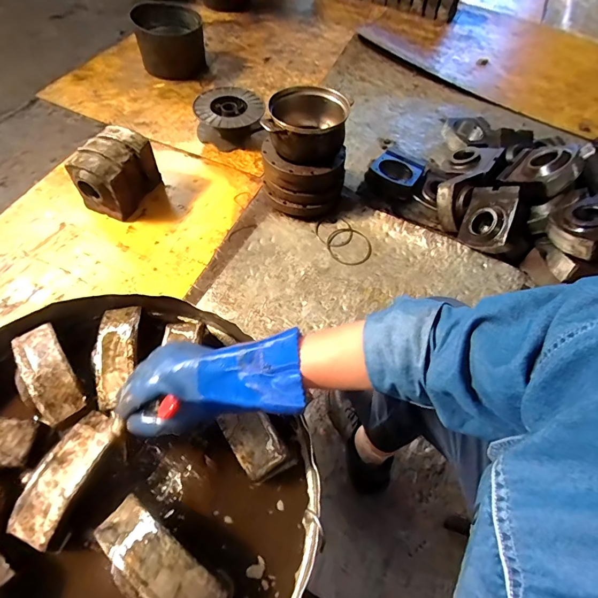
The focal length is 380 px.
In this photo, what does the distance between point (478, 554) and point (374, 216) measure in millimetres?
1058

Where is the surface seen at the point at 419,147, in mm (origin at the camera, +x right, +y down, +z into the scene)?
(449, -565, 1436)

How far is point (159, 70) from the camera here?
64.53 inches

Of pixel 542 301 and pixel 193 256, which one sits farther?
pixel 193 256

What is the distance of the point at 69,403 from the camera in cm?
54.4

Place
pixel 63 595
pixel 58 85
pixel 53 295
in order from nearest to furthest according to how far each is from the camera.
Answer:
pixel 63 595
pixel 53 295
pixel 58 85

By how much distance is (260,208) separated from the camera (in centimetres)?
120.6

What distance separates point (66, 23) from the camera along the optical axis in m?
1.898

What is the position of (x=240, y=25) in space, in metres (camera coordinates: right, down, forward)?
(-0.287, -1.342, 1.885)

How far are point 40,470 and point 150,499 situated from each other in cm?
14.5

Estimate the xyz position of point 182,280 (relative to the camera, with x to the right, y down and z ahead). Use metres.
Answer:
(-0.342, -0.054, 1.129)

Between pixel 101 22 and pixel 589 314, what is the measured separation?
244.5 cm

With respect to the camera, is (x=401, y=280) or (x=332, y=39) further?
(x=332, y=39)

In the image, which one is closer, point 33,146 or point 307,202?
point 307,202

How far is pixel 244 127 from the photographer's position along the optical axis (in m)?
1.377

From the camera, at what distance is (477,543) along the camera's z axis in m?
0.270

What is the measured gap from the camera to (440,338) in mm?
359

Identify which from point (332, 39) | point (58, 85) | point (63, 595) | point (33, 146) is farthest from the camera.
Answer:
point (332, 39)

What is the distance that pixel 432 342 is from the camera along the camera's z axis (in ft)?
1.184

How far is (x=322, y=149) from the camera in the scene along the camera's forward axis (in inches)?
43.55

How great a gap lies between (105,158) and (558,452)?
124.2 cm

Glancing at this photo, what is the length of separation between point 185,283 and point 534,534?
102.5 centimetres

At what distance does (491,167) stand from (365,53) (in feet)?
2.646
